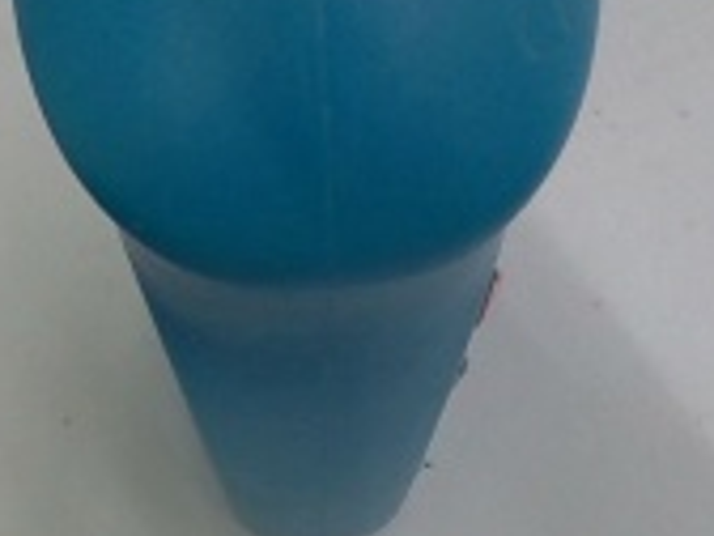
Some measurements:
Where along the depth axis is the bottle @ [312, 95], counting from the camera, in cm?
6.9

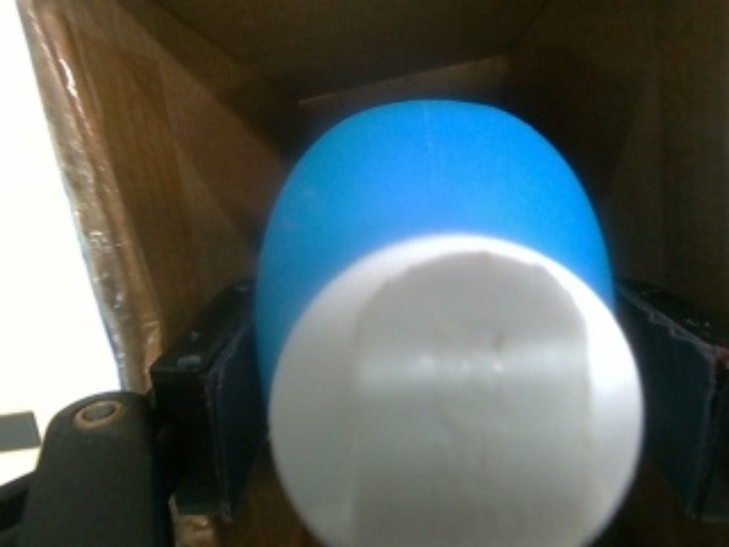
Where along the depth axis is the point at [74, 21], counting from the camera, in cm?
7.1

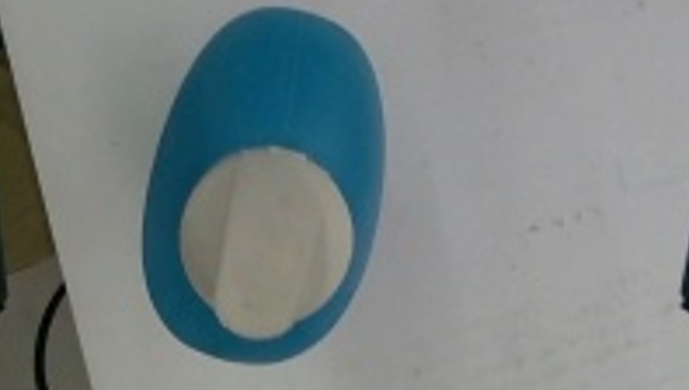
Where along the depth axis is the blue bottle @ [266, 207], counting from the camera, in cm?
13.8

